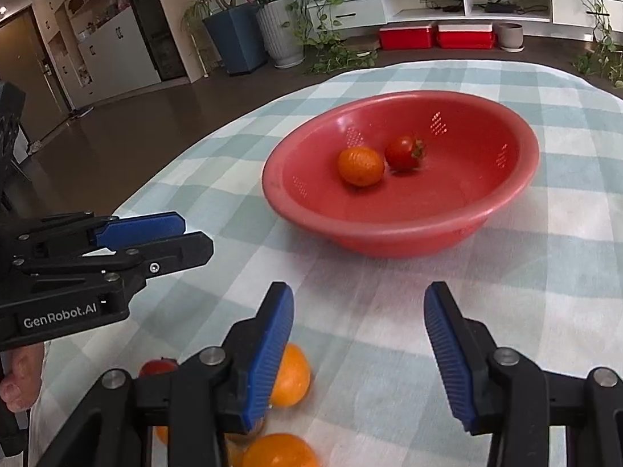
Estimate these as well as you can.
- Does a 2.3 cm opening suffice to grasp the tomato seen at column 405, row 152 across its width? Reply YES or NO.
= NO.
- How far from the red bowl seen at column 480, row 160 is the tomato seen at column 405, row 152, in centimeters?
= 6.5
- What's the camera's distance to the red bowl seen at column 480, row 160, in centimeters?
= 27.6
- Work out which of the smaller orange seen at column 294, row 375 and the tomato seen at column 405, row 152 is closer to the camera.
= smaller orange
